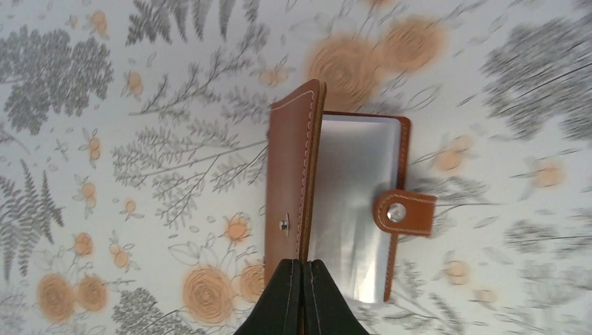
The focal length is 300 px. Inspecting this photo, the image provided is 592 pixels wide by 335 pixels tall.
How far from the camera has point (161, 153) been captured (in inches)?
8.57

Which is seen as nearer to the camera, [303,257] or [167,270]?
[303,257]

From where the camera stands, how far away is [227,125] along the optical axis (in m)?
0.202

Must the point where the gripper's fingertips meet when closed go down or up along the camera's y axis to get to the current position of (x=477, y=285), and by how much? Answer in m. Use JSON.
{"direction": "down", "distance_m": 0.031}

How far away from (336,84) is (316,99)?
91mm

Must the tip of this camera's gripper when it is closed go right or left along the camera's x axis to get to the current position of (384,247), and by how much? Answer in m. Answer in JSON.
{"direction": "right", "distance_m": 0.041}

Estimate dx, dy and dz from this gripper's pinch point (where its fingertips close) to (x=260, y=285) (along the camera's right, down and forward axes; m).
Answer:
(-0.026, 0.044, 0.104)

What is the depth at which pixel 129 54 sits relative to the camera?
8.79 inches

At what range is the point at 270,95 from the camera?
194mm

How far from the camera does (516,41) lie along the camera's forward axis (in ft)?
0.511

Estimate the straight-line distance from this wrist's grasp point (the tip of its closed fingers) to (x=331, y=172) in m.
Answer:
0.068

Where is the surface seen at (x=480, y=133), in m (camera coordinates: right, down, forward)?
(0.099, -0.018, 0.162)

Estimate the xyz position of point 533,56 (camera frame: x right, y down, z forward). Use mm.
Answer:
(122, -57, 154)

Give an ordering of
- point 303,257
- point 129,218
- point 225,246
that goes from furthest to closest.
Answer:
point 129,218 → point 225,246 → point 303,257

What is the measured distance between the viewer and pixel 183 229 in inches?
8.43

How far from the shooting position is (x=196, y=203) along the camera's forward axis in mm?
211

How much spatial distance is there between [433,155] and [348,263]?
76 millimetres

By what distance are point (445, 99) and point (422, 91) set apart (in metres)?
0.013

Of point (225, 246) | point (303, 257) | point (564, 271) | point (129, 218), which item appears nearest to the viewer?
point (303, 257)

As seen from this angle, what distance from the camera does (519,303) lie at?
15.9cm

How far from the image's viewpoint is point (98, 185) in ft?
0.769

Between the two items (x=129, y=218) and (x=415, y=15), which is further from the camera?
(x=129, y=218)

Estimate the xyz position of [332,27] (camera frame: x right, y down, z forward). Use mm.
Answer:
(21, -84, 182)

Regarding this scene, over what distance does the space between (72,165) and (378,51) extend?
0.247m

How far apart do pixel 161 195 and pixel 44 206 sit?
119mm

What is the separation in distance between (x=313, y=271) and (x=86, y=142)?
0.235 metres

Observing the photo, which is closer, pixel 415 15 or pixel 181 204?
pixel 415 15
